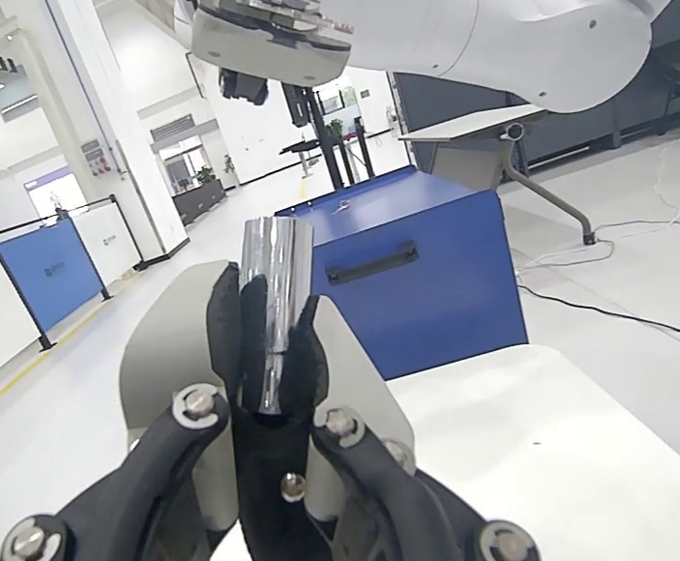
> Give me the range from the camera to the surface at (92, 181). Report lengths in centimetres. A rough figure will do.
Depth: 567 centimetres.
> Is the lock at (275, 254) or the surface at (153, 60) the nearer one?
The lock at (275, 254) is closer to the camera.
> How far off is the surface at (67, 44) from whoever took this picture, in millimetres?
It's about 4823 millimetres away.
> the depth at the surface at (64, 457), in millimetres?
It's roughly 1995 millimetres from the lens.
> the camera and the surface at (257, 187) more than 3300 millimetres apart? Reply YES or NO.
YES
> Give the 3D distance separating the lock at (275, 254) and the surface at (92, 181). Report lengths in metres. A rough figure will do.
Just about 6.52 metres.
